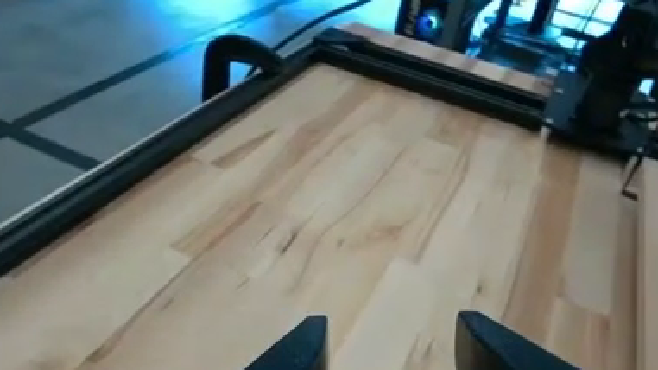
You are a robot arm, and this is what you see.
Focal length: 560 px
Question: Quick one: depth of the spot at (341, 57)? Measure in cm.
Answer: Around 77.0 centimeters.

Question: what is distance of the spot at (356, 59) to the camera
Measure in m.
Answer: Approximately 0.766 meters.

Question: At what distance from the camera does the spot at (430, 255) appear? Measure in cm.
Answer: 47.1 centimeters or so.

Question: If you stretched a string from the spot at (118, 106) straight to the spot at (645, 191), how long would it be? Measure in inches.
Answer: ~82.1 inches

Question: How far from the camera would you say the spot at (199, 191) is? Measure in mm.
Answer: It's about 498 millimeters away.

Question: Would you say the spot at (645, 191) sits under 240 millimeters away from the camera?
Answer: No

